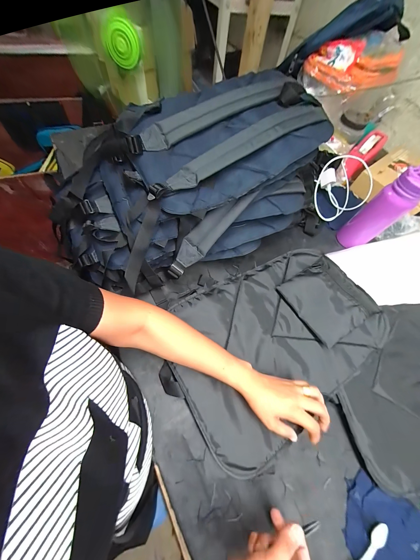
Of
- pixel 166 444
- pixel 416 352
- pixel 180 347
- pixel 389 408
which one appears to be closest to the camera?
pixel 180 347

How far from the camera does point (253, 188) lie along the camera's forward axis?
15.25 inches

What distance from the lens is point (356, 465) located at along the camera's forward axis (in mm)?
350

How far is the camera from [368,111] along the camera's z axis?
736mm

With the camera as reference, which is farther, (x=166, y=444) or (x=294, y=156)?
(x=294, y=156)

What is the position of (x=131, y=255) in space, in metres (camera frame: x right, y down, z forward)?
(-0.151, -0.048, 0.378)

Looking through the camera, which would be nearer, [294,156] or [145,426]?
[145,426]

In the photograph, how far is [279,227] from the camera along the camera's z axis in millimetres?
476

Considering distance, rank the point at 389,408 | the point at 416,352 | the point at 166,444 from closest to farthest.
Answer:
the point at 166,444
the point at 389,408
the point at 416,352

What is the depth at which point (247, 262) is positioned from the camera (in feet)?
1.72

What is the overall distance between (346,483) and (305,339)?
9.52 inches

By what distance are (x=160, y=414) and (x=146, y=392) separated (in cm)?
4.5

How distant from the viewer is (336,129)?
650 mm

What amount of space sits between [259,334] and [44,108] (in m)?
1.53

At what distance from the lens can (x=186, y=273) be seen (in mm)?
478

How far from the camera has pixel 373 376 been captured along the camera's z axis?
0.40 metres

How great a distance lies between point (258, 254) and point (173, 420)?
1.384 feet

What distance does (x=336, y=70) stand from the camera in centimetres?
61.5

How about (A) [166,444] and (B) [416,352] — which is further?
(B) [416,352]

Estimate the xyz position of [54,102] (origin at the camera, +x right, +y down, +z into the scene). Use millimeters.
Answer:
(-803, -919, 1007)

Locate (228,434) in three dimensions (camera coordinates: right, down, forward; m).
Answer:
(0.031, 0.265, 0.333)

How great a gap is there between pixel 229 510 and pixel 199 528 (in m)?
0.05

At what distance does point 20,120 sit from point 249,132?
138.1 cm
